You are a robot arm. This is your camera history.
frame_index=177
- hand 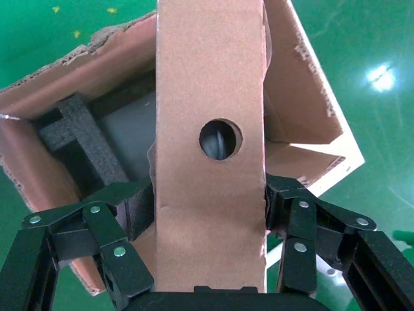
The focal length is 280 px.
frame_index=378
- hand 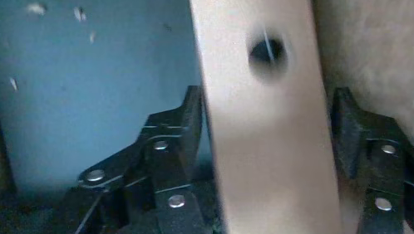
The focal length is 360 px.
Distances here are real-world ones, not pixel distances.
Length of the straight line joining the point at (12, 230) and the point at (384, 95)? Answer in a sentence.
Taking depth into account, the point at (12, 230) and the point at (384, 95) are 0.291 metres apart.
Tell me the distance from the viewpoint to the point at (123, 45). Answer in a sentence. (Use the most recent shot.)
The estimated depth of the point at (123, 45) from the camera is 0.305 metres.
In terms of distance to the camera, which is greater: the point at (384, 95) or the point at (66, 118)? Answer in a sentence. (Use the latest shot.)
Between the point at (384, 95) and the point at (66, 118), the greater distance from the camera belongs to the point at (66, 118).
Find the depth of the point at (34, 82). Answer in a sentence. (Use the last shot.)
From the look of it, the point at (34, 82) is 0.309 metres from the camera.
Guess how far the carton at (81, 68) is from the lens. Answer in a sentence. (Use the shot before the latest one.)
The camera sees the carton at (81, 68) at a depth of 0.365 metres.
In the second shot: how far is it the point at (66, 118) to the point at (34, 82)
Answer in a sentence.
The point at (34, 82) lies at a distance from the point at (66, 118) of about 0.038 metres.
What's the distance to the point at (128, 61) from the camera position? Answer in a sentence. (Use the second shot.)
Relative to the camera, the point at (128, 61) sits at a depth of 0.308 metres.
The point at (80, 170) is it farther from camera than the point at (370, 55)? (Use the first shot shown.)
nope
